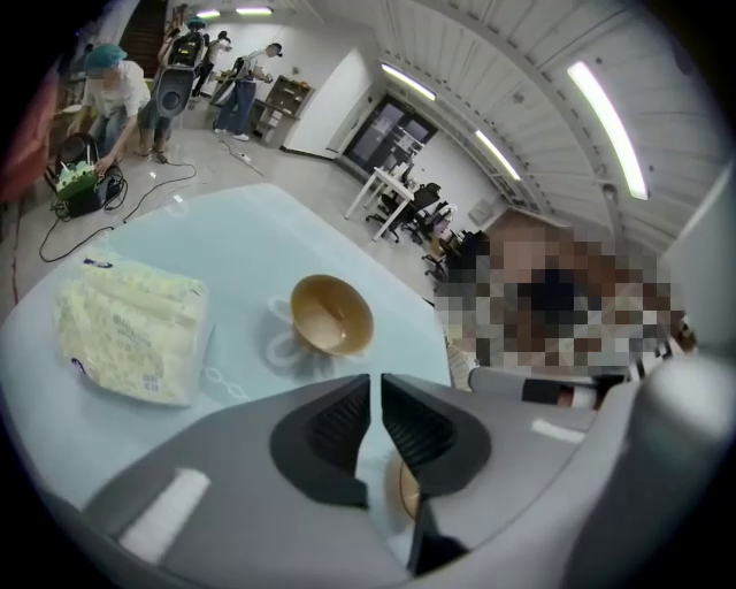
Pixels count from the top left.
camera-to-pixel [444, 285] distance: 2.93 meters
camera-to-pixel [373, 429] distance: 0.19 meters
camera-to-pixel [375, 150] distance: 4.08 meters
